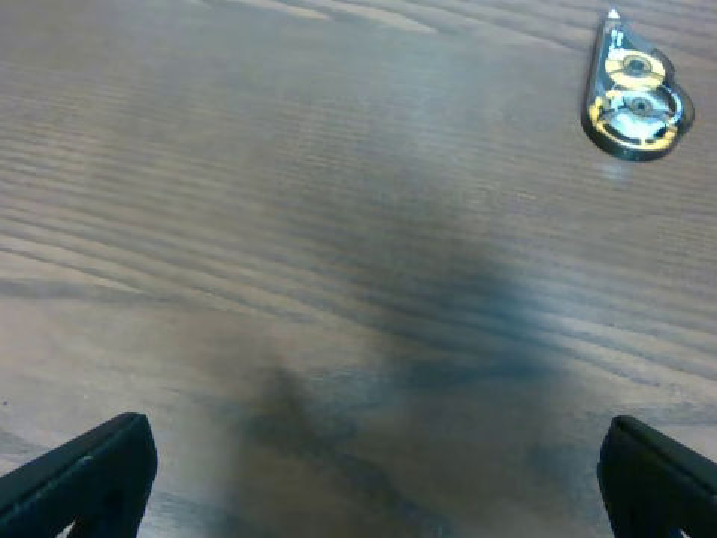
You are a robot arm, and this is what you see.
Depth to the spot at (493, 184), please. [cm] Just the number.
21.8
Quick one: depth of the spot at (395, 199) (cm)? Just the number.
21.6
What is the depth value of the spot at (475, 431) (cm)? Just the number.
16.9
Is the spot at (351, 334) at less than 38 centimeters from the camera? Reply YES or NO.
YES
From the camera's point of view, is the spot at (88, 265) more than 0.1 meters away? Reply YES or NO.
YES
